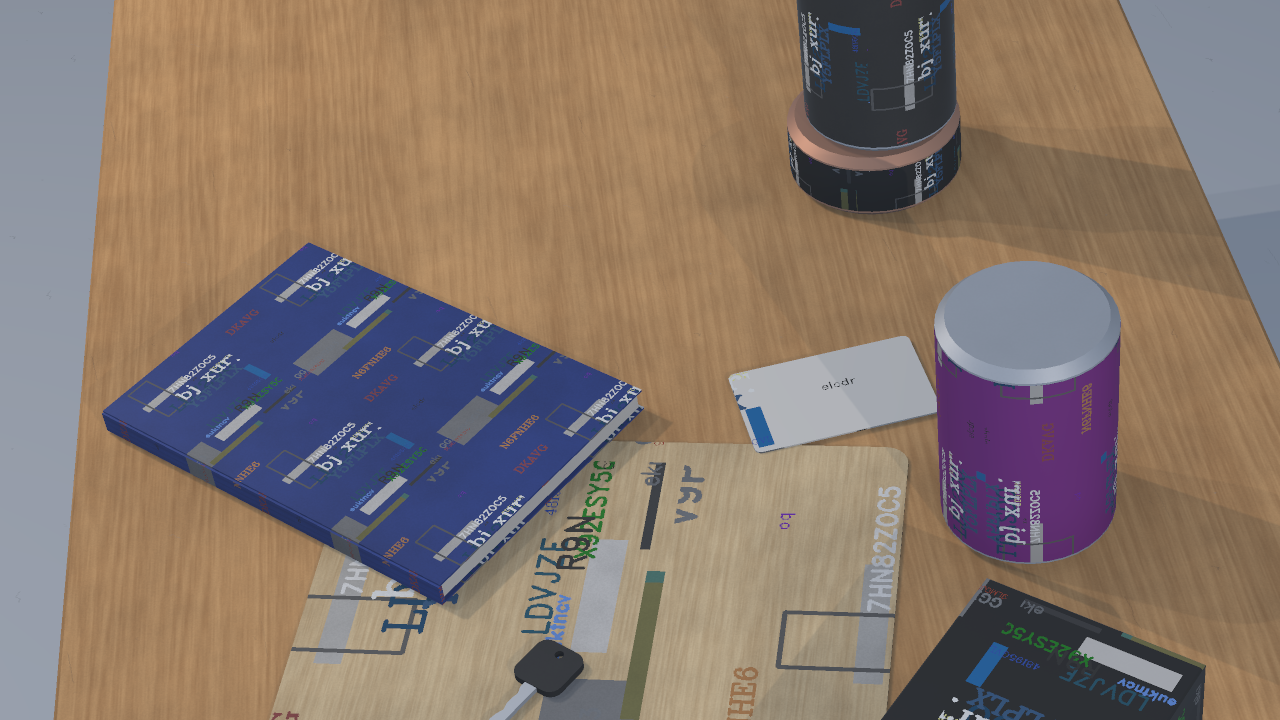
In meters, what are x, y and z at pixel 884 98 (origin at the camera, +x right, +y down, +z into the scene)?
(0.115, -0.123, 1.216)

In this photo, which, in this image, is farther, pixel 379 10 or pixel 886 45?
pixel 379 10

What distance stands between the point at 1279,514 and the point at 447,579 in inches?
13.86

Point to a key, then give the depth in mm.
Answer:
[542,674], 1056 mm

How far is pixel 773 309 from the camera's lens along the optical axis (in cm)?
121.7

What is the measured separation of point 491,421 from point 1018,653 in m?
0.282

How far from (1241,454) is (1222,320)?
88 mm

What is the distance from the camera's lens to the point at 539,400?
1.167 metres

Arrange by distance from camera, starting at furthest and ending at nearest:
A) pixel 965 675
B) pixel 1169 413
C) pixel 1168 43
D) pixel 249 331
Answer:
pixel 1168 43 → pixel 249 331 → pixel 1169 413 → pixel 965 675

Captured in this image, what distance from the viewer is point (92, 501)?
3.830 feet

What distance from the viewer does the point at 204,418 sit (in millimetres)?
1182

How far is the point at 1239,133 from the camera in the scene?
2463 mm

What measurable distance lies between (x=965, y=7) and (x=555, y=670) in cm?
50.1

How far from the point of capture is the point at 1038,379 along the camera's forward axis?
100.6 centimetres

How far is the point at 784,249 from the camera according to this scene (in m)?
1.249

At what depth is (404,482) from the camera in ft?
3.729

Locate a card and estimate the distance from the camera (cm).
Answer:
(833, 394), 116.6 cm

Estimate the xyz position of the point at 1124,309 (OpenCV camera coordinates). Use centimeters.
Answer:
(22.4, -2.3, 119.1)

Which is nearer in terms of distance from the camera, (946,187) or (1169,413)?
(1169,413)
